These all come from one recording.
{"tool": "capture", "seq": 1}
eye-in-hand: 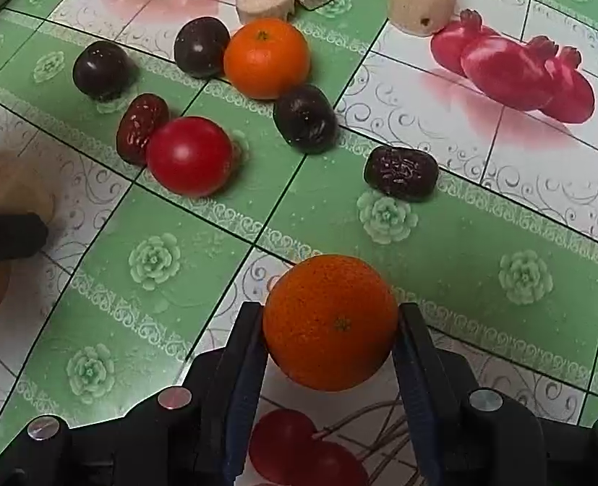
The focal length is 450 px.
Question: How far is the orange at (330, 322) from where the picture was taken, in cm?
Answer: Roughly 9.7cm.

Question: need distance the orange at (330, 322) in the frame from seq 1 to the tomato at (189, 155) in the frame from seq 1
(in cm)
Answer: Around 8.0cm, point to point.

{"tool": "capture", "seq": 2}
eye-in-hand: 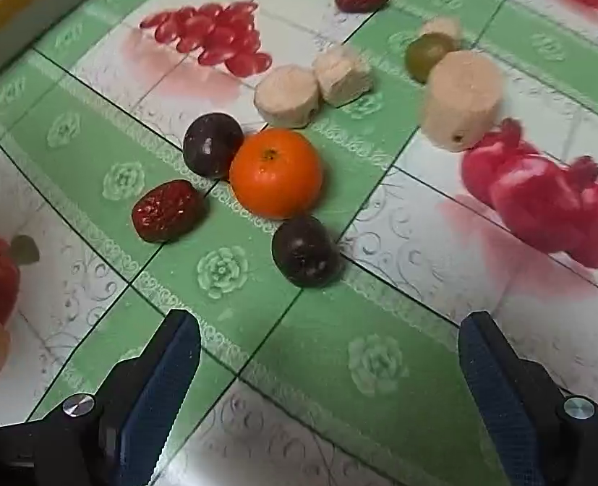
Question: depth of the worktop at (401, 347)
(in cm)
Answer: Roughly 15.4cm from the viewpoint.

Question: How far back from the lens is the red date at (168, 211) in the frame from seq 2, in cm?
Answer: Around 16.6cm.

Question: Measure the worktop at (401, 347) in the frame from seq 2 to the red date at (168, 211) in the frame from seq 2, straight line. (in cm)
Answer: 10.0cm or so.

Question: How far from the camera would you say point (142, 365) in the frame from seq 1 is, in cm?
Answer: It's roughly 14.3cm from the lens.

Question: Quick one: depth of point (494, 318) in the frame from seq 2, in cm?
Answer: Roughly 15.4cm.

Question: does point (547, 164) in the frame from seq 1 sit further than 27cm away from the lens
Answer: nope

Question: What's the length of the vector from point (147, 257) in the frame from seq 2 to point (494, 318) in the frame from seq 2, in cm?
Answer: Just about 13.8cm.

